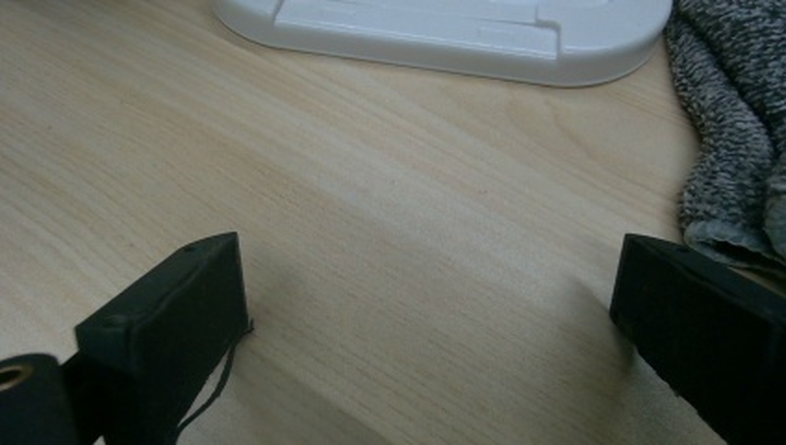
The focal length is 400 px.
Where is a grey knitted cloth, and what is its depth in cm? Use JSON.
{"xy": [733, 130], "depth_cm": 11.1}
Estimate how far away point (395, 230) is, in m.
0.111
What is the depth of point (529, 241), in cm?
10.9
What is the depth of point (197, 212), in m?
0.113
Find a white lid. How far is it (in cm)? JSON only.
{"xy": [445, 28], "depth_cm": 13.2}
